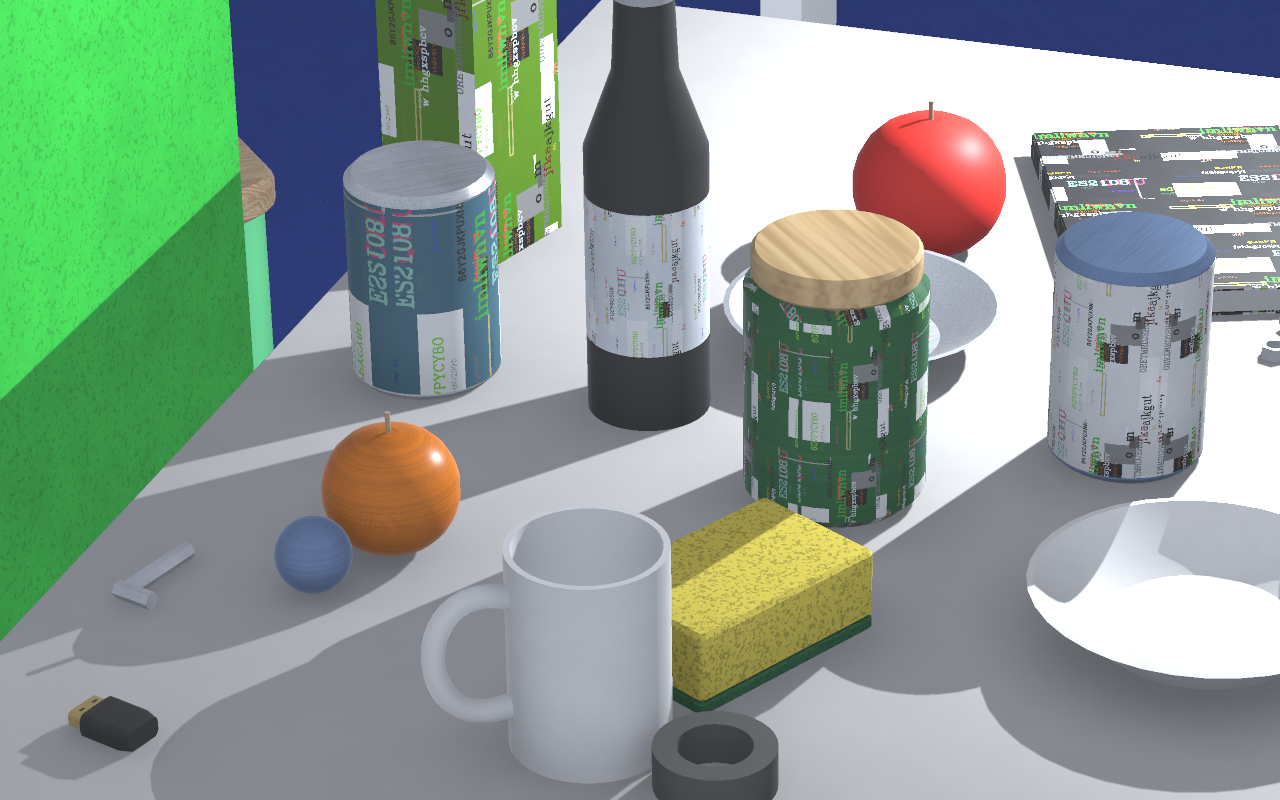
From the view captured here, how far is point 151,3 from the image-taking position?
2339 millimetres

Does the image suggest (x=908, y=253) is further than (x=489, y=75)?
No

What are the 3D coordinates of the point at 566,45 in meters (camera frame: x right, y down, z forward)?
(-0.044, -0.211, 2.276)

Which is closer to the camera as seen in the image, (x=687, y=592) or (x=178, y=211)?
(x=687, y=592)

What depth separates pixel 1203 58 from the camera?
437.4 cm

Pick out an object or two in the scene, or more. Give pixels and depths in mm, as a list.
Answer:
- book [1182,186]: 2054 mm

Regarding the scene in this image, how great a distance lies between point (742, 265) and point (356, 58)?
244.7cm

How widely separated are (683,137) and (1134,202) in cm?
34.8

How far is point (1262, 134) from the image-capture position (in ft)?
6.933

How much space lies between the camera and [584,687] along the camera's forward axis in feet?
5.111

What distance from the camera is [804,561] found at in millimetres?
1660

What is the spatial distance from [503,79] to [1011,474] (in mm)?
357

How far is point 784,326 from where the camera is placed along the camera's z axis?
1.717m

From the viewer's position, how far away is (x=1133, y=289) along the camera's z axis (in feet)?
5.728

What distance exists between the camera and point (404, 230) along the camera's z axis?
1833 millimetres

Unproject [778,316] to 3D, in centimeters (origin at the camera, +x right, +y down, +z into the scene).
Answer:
(6.2, -3.8, 171.8)

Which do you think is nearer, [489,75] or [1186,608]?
[1186,608]

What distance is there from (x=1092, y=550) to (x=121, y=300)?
2.765ft
